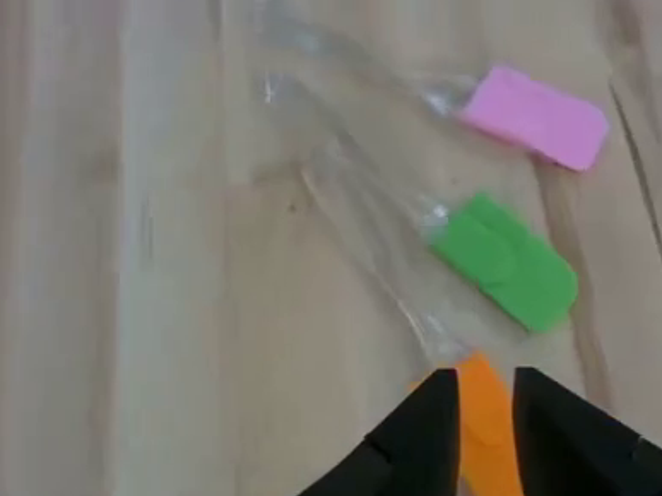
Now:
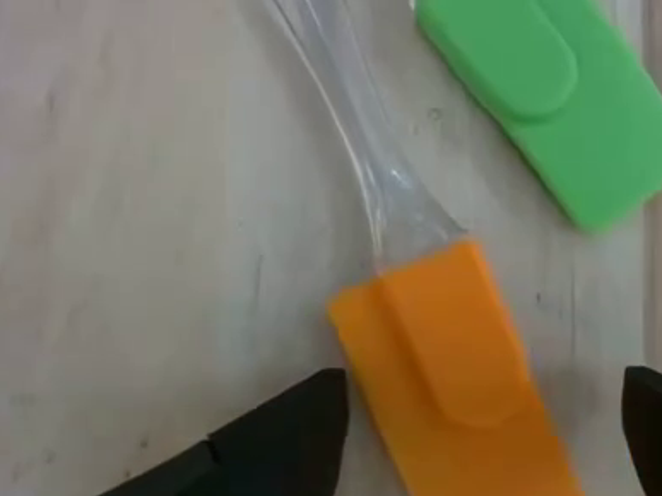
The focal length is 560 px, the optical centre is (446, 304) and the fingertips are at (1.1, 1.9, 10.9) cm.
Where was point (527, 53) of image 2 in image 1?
[487, 253]
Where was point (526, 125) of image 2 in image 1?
[493, 288]
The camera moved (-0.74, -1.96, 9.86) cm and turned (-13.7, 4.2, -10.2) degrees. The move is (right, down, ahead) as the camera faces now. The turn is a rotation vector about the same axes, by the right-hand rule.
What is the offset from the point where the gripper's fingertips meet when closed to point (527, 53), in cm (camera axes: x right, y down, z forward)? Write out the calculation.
In image 1: (487, 253)
Lens distortion: small
Corrected for the turn = (487, 253) rotated by (13.7, -4.2, 10.2) degrees = (468, 118)
Parallax in y = 118 - 53 = 65 px
Pixels from centre = 118 - 304 = -186 px
Depth = (focal length · move down - pixels from centre · move ahead) / parallax = (560 · (-1.96) - (-186) · 9.86) / 65 = (-1097.6 - (-1833.96)) / 65 = 736.36 / 65 = 11.3 cm
Right of the camera = (x - centre x) · depth / focal length = (527 - 446) · 11.3 / 560 = 1.6 cm
Down from the camera = (y - centre y) · depth / focal length = (53 - 304) · 11.3 / 560 = -5.1 cm
From the fingertips = (right, down, depth) - fingertips = (1.6, -5.1, 11.3) - (1.1, 1.9, 10.9) = (0.5, -7.0, 0.4) cm
Is that point where the fingertips would close? no
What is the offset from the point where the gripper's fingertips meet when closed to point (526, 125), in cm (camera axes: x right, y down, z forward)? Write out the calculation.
In image 1: (493, 288)
Lens distortion: small
Corrected for the turn = (493, 288) rotated by (13.7, -4.2, 10.2) degrees = (467, 157)
Parallax in x = 467 - 526 = -59 px
Pixels from centre = 467 - 446 = 21 px
Depth = (focal length · move right - pixels from centre · move ahead) / parallax = (560 · (-0.74) - 21 · 9.86) / (-59) = (-414.4 - 207.06) / (-59) = -621.46 / (-59) = 10.5 cm
Right of the camera = (x - centre x) · depth / focal length = (526 - 446) · 10.5 / 560 = 1.5 cm
Down from the camera = (y - centre y) · depth / focal length = (125 - 304) · 10.5 / 560 = -3.4 cm
From the fingertips = (right, down, depth) - fingertips = (1.5, -3.4, 10.5) - (1.1, 1.9, 10.9) = (0.4, -5.3, -0.4) cm
Is that point where the fingertips would close? no
